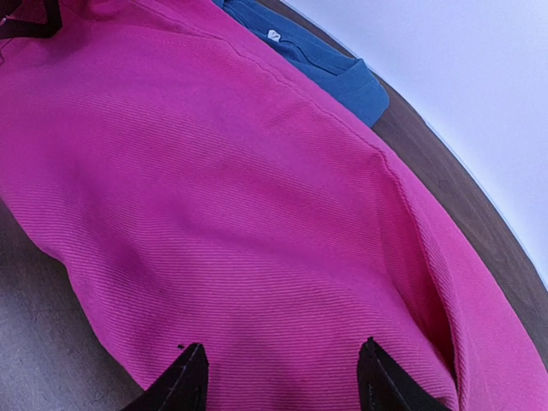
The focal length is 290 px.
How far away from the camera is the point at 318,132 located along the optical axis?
0.563 ft

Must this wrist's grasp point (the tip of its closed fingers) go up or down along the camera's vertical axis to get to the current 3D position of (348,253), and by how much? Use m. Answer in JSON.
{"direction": "up", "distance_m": 0.027}

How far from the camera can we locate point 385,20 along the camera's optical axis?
0.270 metres

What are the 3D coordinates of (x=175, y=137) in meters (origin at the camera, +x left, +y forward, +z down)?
(0.054, 0.144, -0.035)

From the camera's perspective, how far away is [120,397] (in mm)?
111

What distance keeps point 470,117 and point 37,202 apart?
14.59 inches

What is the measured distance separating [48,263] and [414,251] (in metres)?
0.212

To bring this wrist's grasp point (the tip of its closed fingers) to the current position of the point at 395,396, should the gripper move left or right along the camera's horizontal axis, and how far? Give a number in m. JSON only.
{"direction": "right", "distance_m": 0.028}

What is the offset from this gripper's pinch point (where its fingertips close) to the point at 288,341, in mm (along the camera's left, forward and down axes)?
(-3, 24, 5)

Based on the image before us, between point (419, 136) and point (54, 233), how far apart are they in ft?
0.993

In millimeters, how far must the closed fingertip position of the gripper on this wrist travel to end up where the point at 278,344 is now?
24

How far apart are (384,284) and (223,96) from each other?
5.73 inches

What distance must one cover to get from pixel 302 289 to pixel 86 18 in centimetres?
25.1

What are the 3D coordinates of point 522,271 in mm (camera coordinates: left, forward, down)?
(-268, 234, 74)

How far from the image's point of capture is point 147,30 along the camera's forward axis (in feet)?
0.563

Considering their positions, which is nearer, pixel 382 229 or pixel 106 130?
pixel 106 130

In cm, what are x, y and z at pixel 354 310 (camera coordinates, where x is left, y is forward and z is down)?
(-3.4, 12.2, 4.8)

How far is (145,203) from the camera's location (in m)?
0.130

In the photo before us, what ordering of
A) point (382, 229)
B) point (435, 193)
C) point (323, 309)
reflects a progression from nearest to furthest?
point (323, 309) → point (382, 229) → point (435, 193)

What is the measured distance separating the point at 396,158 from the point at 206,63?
0.136 metres

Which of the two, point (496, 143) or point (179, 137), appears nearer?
point (179, 137)

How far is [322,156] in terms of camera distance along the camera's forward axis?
170mm

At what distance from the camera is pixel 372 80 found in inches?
9.13

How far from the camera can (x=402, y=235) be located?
0.159 meters

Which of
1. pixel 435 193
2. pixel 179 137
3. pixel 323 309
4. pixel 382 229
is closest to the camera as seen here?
pixel 323 309

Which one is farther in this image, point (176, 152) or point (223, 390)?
point (176, 152)

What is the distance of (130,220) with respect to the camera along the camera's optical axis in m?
0.124
